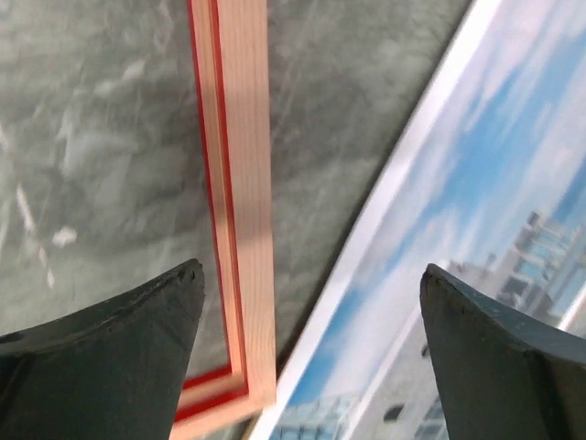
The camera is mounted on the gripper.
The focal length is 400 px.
Q: I need to know which of the spot at <538, 406> and the spot at <532, 115> is farther from the camera.
A: spot at <532, 115>
Q: Report the depth value at the spot at <526, 100>. Report lengths in meters. No need to be exact. Number only.
A: 0.21
Q: What's the front-to-back distance from the spot at <362, 182> to the spot at <532, 190>, relative to the camera? Report lengths in meters. No need to be exact. Number only.
A: 0.06
